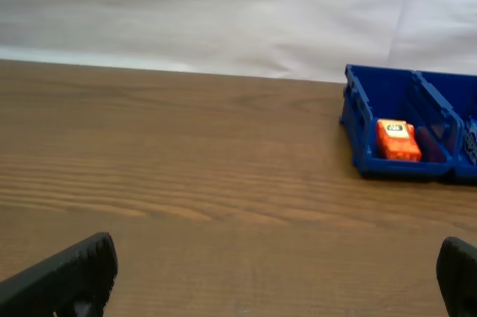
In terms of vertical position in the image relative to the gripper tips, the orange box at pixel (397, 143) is further up.
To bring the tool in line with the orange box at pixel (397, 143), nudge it right.
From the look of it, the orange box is 37.5 centimetres from the camera.
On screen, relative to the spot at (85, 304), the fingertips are higher.
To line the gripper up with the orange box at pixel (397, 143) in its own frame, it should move 12.6 centimetres right and 10.3 centimetres down.
